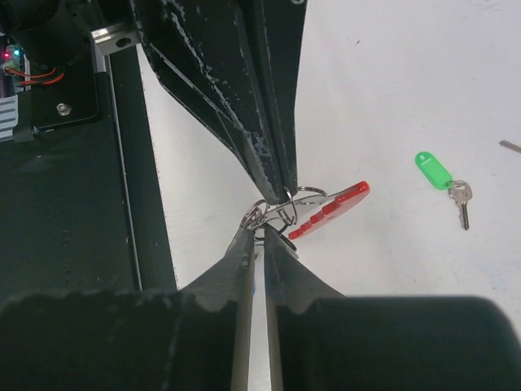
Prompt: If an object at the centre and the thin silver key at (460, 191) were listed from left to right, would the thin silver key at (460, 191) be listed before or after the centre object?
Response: after

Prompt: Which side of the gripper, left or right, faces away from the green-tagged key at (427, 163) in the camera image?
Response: left

